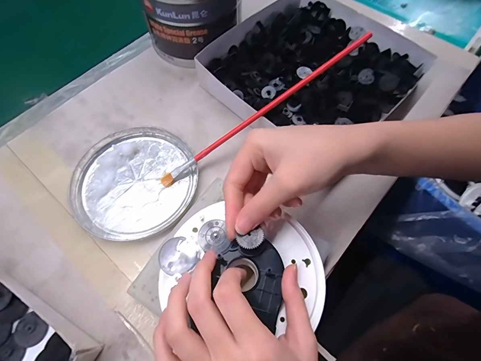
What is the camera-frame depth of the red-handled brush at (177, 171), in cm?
27.6
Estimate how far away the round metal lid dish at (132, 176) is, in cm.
28.7
